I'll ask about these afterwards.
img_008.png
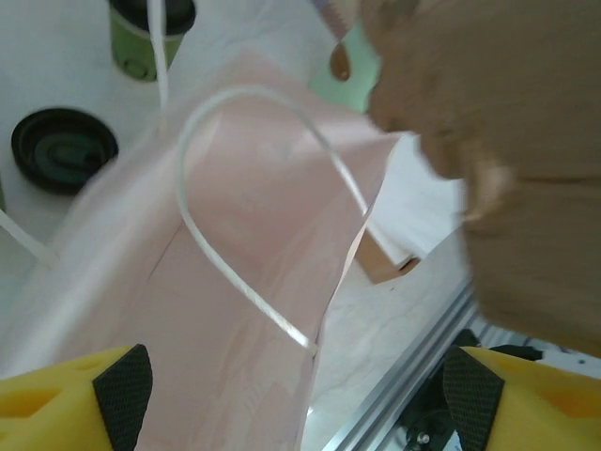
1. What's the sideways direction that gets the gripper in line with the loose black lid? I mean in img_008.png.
left
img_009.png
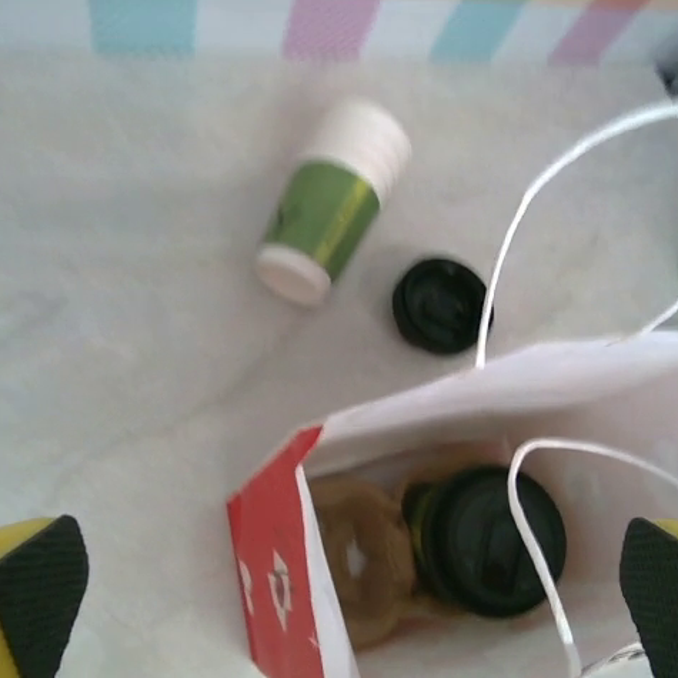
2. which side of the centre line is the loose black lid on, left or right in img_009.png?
right
